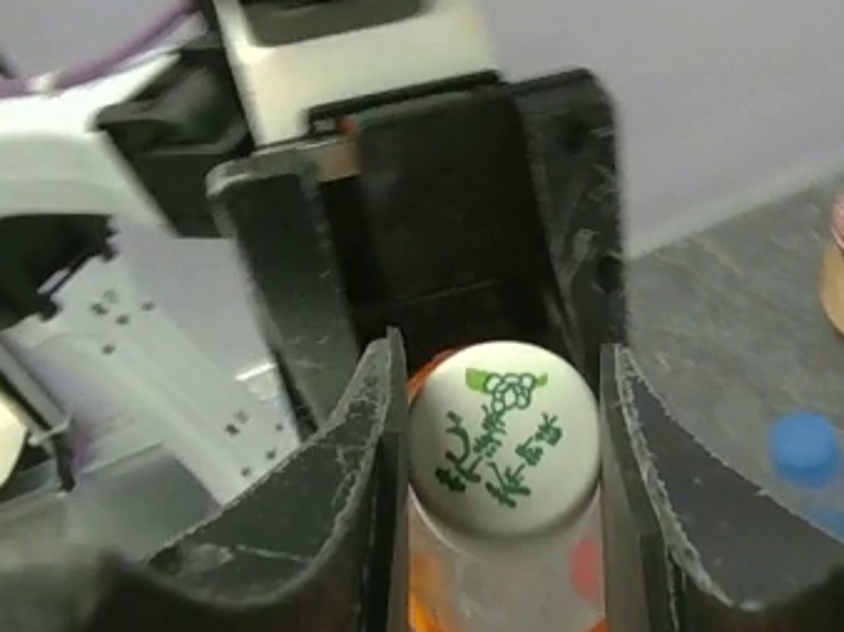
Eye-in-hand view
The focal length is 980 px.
Q: Someone wants to drag the blue cap at (802, 446) to the white cap at (504, 426). Do they drag it right or left in the picture?
A: left
Q: With an aperture of 13 millimetres, is the gripper wide enough for the blue cap at (802, 446)? Write 1 for yes and 0 for no.
A: 0
Q: If the gripper picked up the white cap at (504, 426), would it bring it closer to the camera or farther from the camera to place it at the blue cap at (802, 446)?
A: farther
